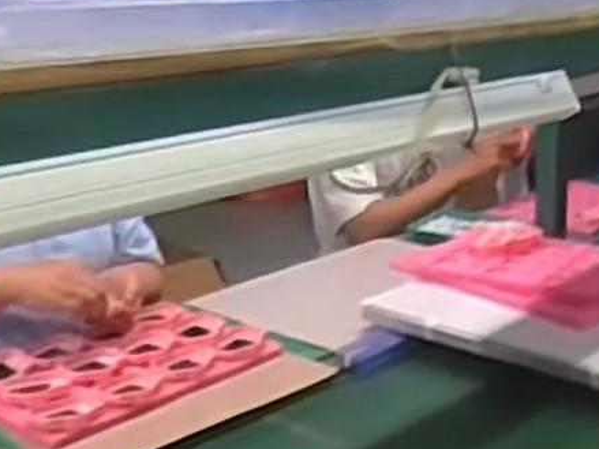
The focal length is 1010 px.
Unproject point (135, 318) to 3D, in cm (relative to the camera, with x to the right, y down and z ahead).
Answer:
(-22.9, 13.2, 141.0)

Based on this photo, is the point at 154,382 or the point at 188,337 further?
the point at 188,337

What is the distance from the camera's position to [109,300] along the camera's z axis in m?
1.31

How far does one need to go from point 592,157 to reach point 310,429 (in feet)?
4.43

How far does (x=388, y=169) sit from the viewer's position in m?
2.10

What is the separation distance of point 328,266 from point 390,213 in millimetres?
321

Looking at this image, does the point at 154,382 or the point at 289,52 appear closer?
the point at 289,52

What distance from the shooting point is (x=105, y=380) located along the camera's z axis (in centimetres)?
123.1

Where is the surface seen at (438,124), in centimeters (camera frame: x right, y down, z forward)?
(9.4, -6.7, 68.1)

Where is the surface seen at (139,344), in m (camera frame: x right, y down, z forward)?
(-0.211, 0.158, 1.331)

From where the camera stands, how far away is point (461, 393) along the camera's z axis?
1.22 m

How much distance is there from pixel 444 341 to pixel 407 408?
155 millimetres

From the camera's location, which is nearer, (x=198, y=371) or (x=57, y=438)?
(x=57, y=438)

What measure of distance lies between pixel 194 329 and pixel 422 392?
1.135 ft

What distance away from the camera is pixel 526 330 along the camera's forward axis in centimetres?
132.0

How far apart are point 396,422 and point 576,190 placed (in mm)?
1044

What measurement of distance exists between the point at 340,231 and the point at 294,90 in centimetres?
145.1

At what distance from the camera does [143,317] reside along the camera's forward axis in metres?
1.43

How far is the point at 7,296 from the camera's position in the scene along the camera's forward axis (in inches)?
49.74

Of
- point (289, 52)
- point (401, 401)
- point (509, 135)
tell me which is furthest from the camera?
point (509, 135)

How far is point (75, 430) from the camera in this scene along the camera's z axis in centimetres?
111.6

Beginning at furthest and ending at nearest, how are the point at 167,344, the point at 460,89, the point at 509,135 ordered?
the point at 509,135 → the point at 167,344 → the point at 460,89

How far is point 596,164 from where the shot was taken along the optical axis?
2281 mm
